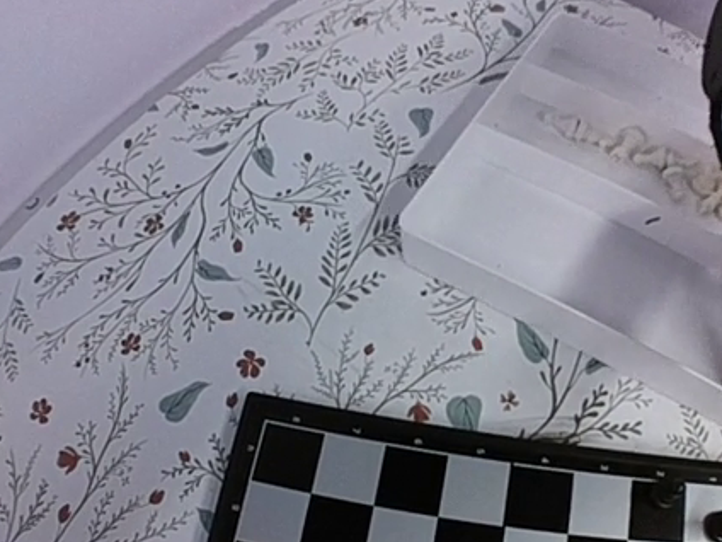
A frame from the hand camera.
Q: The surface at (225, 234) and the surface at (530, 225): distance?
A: 19.8 cm
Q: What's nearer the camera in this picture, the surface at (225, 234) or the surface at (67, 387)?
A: The surface at (67, 387)
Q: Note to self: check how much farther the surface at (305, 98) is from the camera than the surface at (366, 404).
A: 13.3 cm
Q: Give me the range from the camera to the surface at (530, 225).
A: 36.0 cm
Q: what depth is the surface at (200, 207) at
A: 39.2 cm
